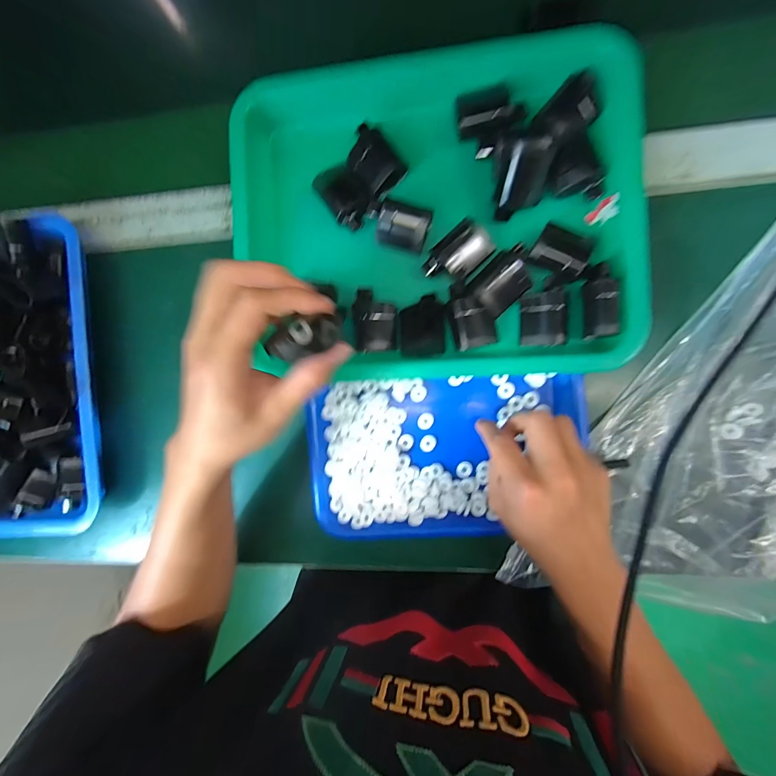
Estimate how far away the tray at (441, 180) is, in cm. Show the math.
Endpoints: (232, 200), (646, 200)
True span ≈ 36.1 cm
Span in pixels = 646 - 232 = 414 px
Focal length ≈ 360 px
Depth = focal length * true span / span in pixels = 360 * 36.1 / 414 = 31.4 cm
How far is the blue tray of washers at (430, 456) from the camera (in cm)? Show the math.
Endpoints: (309, 452), (587, 440)
True span ≈ 26.0 cm
Span in pixels = sqrt((587 - 309)^2 + (452 - 440)^2) = 278 px
Depth = focal length * true span / span in pixels = 360 * 26.0 / 278 = 33.7 cm
